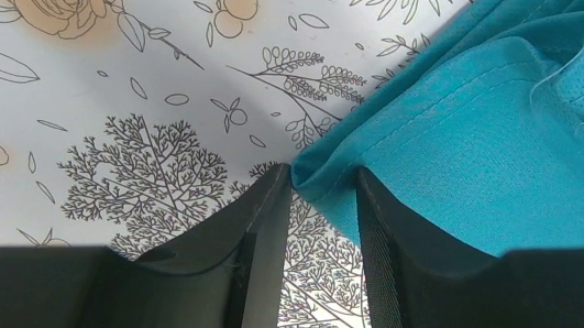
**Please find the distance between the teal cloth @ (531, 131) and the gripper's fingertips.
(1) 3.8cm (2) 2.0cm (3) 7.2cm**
3

